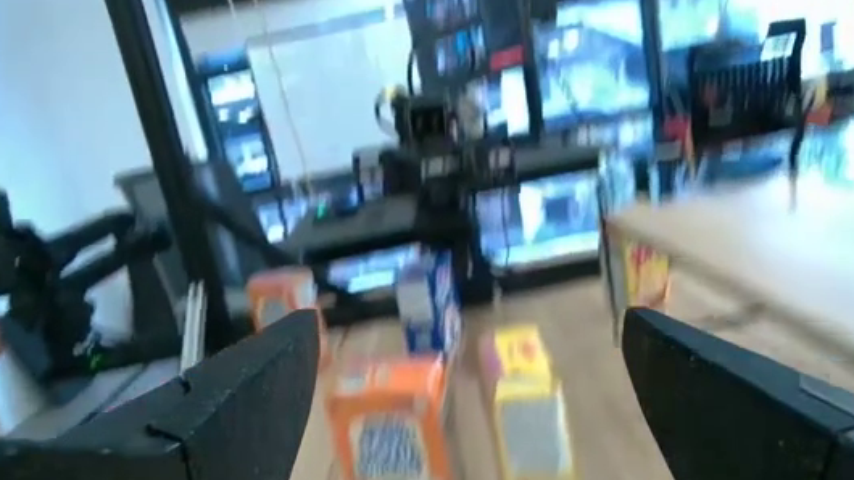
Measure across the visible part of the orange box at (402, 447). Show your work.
Physical span ≈ 7.9 cm
Edges: (336, 458), (452, 439)
Span in pixels = √((452 − 336)² + (458 − 439)²) = 118 px
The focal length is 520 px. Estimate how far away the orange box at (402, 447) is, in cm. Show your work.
Distance from the camera = focal length × physical span / span in pixels = 520 × 7.9 / 118 = 34.8 cm
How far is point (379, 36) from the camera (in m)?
3.19
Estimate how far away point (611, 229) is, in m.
0.55
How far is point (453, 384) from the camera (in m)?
0.56
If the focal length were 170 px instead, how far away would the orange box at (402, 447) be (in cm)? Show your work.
Distance from the camera = focal length × physical span / span in pixels = 170 × 7.9 / 118 = 11.4 cm
